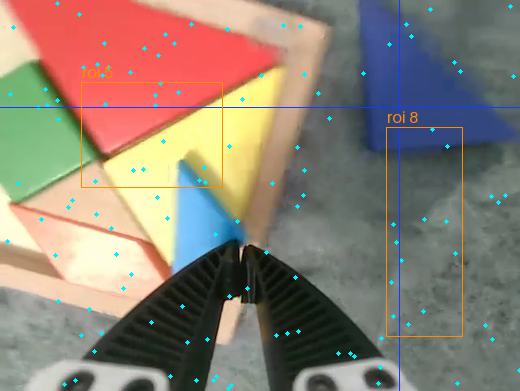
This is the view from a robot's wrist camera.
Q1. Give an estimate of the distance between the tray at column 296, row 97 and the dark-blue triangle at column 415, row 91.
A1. 3.8 centimeters

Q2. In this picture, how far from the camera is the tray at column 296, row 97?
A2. 11.8 centimeters

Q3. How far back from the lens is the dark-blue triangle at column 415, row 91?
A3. 11.7 centimeters

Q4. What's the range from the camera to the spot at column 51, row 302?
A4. 15.2 centimeters

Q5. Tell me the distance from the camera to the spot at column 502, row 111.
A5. 12.5 centimeters

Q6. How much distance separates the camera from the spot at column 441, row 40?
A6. 12.0 centimeters

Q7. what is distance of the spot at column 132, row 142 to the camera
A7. 12.4 centimeters

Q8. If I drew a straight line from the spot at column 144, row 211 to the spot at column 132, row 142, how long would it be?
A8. 2.6 centimeters

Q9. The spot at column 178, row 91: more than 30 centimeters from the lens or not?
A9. no

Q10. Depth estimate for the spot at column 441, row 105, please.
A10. 11.8 centimeters

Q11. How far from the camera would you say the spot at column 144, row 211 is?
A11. 13.4 centimeters

